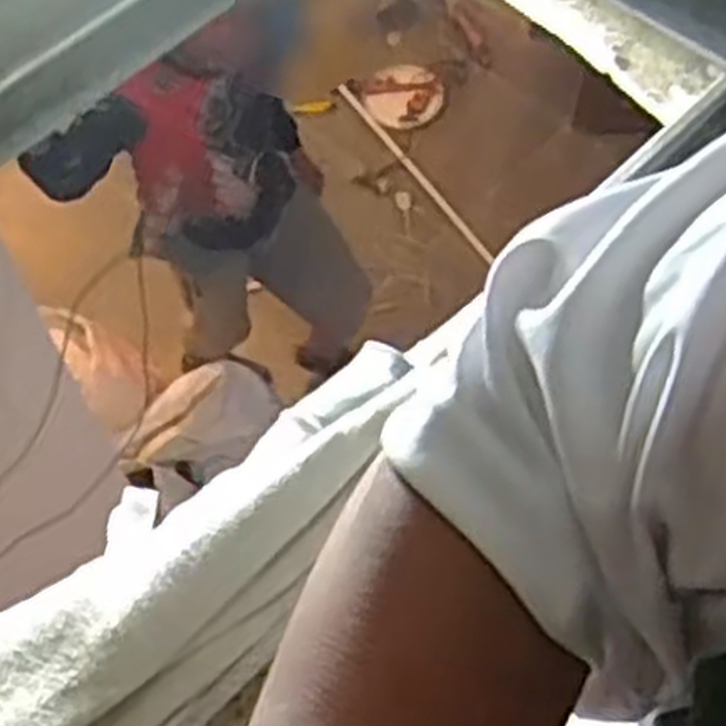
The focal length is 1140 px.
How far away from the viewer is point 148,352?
2.794 metres

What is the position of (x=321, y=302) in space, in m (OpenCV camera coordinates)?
(-0.102, -0.146, 2.748)

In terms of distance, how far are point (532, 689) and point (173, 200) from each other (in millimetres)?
2053

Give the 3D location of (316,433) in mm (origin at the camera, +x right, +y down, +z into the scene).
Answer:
(-22, 33, 527)

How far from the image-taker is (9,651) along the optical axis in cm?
47.6

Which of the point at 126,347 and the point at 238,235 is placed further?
the point at 126,347

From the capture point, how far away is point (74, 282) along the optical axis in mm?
2514

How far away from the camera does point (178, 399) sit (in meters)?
2.614

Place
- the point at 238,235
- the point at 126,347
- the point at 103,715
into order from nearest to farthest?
the point at 103,715, the point at 238,235, the point at 126,347

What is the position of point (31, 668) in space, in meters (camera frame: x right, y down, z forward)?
(-0.138, 0.127, 0.473)

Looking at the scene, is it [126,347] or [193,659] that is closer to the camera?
[193,659]

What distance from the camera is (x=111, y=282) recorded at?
8.280ft

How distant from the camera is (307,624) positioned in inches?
11.96

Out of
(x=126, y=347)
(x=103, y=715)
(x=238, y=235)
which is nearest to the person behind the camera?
(x=103, y=715)

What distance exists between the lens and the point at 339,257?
9.012 ft

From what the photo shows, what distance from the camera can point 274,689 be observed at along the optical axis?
0.292 meters

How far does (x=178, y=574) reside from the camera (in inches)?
19.15

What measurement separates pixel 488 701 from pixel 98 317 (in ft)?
8.055

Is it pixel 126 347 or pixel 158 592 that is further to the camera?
pixel 126 347

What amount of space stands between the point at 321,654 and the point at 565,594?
0.063m

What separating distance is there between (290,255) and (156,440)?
0.526 metres

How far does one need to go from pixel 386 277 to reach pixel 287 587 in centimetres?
234.6

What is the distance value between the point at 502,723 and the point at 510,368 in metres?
0.090
